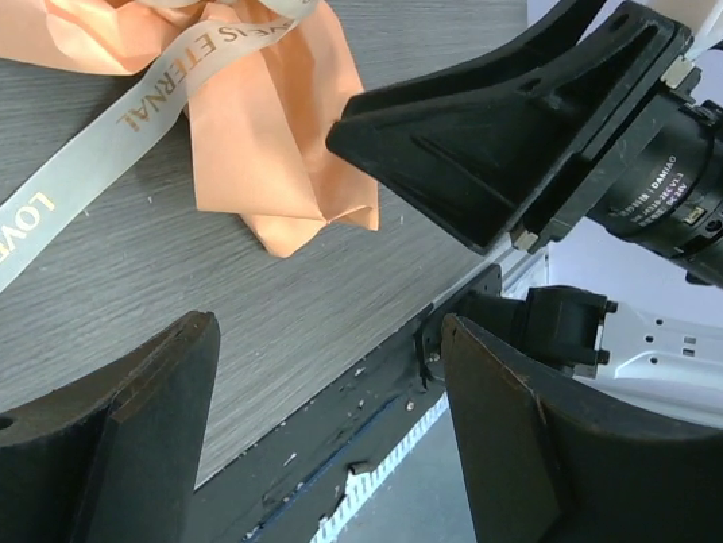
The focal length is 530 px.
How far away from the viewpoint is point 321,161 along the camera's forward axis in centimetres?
26.4

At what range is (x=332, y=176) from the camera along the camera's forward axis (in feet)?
0.872

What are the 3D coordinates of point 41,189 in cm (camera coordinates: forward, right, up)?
(22.3, -14.0, 3.6)

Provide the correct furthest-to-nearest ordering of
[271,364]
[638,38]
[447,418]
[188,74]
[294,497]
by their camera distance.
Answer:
[447,418], [294,497], [271,364], [188,74], [638,38]

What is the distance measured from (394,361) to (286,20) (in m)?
0.330

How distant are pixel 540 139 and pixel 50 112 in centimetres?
20.5

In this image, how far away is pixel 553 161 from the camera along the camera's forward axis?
192 mm

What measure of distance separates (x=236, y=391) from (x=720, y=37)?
29.5cm

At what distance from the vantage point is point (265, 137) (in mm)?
238

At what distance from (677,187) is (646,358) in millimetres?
300

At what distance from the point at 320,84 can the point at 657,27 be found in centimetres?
15.2

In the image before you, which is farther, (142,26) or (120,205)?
(120,205)

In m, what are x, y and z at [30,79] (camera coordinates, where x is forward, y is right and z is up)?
(0.214, -0.140, 0.081)

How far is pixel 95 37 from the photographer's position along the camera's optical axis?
197 mm

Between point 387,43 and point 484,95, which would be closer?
point 484,95

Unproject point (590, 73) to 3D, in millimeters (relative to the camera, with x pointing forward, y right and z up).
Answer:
(179, 77, 67)

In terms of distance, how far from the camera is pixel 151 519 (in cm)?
9.4

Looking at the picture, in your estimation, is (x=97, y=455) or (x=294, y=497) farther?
(x=294, y=497)

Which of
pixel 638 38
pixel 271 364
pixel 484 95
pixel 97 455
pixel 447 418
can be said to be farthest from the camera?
pixel 447 418

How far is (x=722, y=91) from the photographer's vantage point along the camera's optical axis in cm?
63.3

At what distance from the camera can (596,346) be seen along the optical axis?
1.565ft

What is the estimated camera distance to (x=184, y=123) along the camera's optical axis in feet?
0.916

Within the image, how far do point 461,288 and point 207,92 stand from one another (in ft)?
1.372
